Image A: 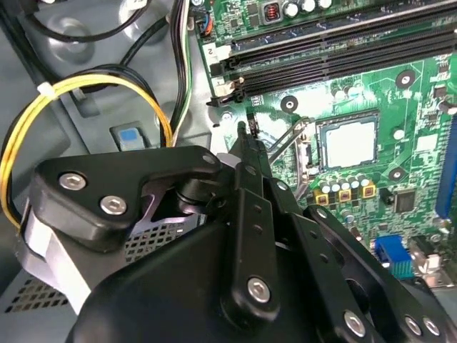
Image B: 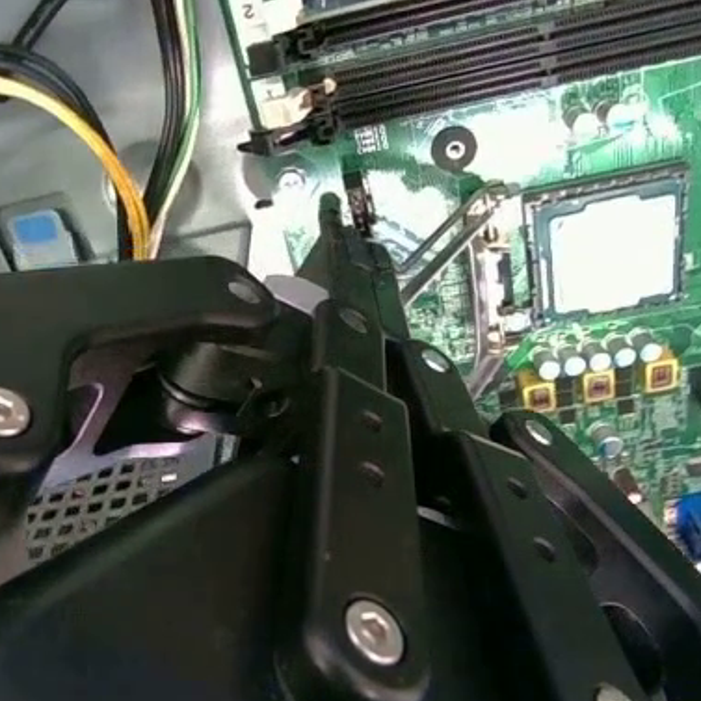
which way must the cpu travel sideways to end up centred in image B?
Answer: left
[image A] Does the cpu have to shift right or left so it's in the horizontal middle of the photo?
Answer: left
